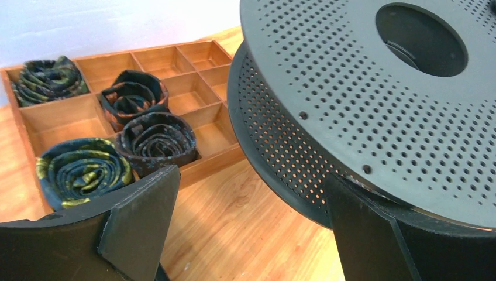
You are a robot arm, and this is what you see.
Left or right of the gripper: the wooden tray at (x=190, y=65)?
left
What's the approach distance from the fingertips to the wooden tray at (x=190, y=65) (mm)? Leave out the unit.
324
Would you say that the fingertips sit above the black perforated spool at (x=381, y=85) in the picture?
no
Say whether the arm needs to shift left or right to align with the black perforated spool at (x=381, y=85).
right
